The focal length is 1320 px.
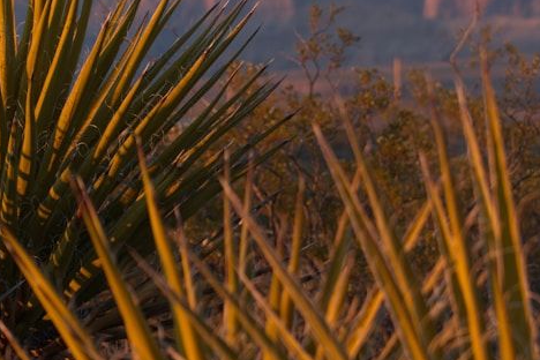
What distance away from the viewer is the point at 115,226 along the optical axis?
189 inches

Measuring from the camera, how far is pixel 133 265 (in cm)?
509

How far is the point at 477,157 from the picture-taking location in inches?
99.8

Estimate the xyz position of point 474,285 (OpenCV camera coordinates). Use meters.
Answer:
(0.39, 0.20, 2.51)

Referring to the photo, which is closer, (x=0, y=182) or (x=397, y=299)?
(x=397, y=299)

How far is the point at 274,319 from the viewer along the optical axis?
254 cm

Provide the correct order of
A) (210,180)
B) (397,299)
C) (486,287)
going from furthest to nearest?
(210,180), (486,287), (397,299)

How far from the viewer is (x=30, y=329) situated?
5.04 metres

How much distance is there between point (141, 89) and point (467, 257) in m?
2.89

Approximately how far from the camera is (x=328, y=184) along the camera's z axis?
1233 centimetres

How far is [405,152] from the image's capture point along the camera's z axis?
43.4 feet

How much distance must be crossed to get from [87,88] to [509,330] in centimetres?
299

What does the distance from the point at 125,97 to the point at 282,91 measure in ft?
24.9

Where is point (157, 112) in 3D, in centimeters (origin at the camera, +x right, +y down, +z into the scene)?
(-43, -26, 508)

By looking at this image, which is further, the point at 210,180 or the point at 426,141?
the point at 426,141

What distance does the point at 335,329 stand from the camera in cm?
271

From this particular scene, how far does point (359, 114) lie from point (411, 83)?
2.80m

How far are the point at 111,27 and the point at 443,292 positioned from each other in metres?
2.63

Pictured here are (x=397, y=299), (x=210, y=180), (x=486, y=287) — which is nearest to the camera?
(x=397, y=299)

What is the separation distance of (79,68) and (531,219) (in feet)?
33.5

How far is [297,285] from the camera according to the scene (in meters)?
2.53

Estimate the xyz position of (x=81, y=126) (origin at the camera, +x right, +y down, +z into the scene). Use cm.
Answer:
(-73, -21, 512)

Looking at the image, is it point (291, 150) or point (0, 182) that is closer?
point (0, 182)
